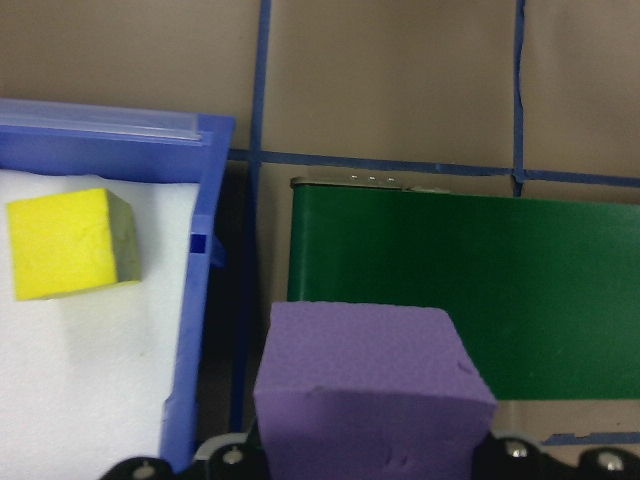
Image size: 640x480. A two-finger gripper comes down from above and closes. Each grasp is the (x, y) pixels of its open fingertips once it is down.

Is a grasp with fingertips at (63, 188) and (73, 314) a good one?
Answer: Yes

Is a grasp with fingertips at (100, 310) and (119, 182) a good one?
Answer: Yes

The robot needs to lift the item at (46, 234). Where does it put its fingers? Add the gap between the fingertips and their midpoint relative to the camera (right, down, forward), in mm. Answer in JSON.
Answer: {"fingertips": [[80, 186], [83, 312]], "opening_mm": 86, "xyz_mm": [-164, 5, 313]}

